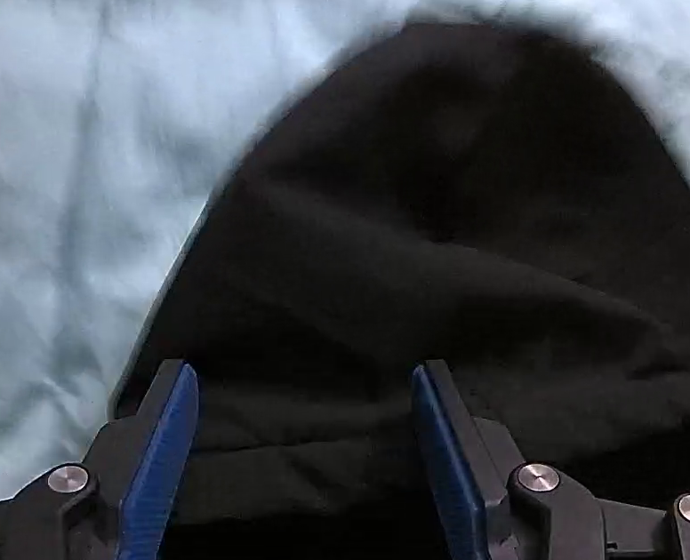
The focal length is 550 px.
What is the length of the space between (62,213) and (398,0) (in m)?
0.19

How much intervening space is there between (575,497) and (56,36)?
209 millimetres

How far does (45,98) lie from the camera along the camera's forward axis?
0.16 meters

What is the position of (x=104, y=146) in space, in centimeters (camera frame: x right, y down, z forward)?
(-8.1, -4.4, 16.8)

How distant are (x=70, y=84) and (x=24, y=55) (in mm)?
22

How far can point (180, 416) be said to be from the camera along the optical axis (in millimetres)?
100

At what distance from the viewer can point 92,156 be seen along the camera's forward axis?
0.17 metres

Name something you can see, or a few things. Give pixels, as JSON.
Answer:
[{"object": "black garment", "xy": [437, 244]}]

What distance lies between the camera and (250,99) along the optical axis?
19.7 cm

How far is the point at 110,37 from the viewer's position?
178 mm

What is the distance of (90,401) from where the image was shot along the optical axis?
14.6 cm

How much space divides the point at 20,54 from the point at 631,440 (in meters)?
0.23

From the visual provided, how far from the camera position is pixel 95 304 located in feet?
0.51

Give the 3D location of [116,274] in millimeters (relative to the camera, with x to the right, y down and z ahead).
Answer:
(-70, -1, 160)

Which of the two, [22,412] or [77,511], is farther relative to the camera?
[22,412]

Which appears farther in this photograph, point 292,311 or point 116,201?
point 116,201

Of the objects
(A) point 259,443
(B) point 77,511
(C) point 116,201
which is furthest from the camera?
(C) point 116,201

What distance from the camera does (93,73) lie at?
0.17 meters
